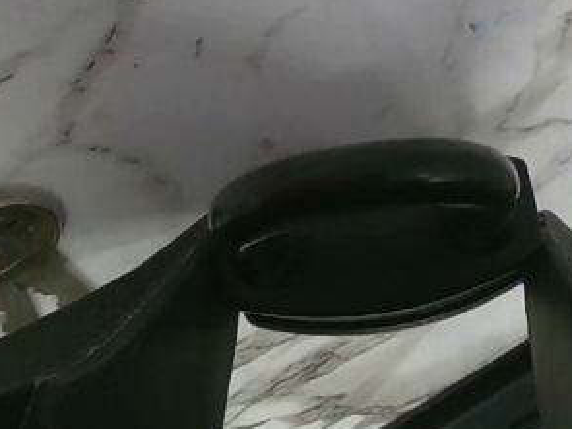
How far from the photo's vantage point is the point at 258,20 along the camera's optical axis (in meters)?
0.13

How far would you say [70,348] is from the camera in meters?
0.09

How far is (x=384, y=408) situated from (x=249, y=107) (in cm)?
15.0

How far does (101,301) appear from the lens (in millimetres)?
102

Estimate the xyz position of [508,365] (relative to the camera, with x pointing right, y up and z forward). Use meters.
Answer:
(0.088, -0.060, 0.297)

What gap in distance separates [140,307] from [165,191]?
0.06 metres

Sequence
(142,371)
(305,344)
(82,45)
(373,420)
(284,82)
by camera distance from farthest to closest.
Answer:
(373,420) → (305,344) → (284,82) → (82,45) → (142,371)

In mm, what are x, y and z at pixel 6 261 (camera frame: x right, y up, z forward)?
(-49, -8, 147)

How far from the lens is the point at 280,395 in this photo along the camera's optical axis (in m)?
0.23

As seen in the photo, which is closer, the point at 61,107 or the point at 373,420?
the point at 61,107

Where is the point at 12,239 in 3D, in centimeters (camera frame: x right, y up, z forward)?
(-4.7, -0.4, 14.4)

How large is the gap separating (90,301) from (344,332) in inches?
1.98

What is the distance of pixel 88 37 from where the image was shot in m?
0.12

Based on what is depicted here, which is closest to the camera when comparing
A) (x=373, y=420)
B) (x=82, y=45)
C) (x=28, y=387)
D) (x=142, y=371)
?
(x=28, y=387)

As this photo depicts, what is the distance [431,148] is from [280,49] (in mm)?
34

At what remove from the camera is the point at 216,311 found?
127 mm

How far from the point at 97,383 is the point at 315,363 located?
14.2 centimetres

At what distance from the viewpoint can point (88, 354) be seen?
0.280 ft

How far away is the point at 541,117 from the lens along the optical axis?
18.5cm

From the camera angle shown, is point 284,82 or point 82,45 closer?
point 82,45

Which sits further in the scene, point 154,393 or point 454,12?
point 454,12

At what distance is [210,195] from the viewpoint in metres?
0.16
